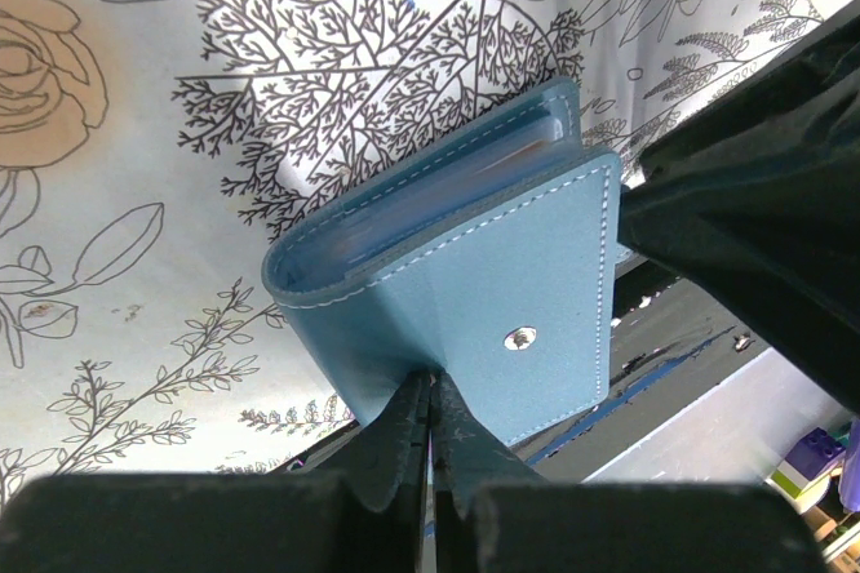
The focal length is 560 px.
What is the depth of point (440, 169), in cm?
11.6
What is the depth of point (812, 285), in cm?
10.0
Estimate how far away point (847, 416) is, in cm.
59.8
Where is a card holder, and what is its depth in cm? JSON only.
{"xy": [446, 272], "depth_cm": 11.3}
